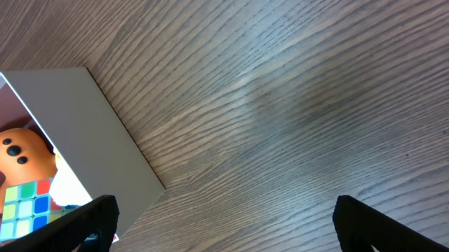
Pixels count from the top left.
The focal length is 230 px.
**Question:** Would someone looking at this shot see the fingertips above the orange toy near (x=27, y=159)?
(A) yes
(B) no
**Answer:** (B) no

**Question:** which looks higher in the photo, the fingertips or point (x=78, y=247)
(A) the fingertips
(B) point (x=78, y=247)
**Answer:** (A) the fingertips

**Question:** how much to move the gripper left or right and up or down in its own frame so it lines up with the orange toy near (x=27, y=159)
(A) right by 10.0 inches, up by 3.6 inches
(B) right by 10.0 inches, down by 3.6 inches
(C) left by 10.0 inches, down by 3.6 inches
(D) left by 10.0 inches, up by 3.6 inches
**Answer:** (C) left by 10.0 inches, down by 3.6 inches

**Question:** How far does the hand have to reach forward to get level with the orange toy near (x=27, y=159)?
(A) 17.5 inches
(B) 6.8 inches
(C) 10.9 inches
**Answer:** (B) 6.8 inches

